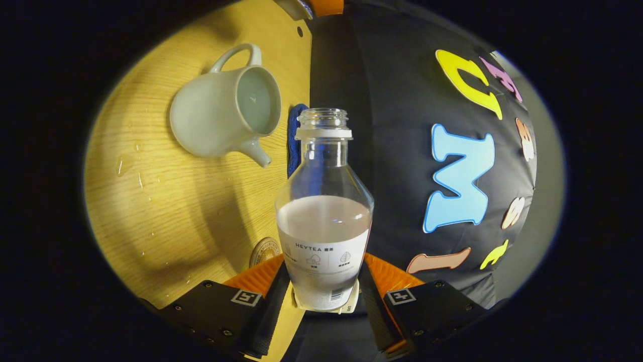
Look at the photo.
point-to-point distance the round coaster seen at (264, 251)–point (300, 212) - 0.195 metres
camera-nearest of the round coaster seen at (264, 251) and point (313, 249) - Point (313, 249)
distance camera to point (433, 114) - 0.328 metres
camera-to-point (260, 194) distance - 0.230 metres
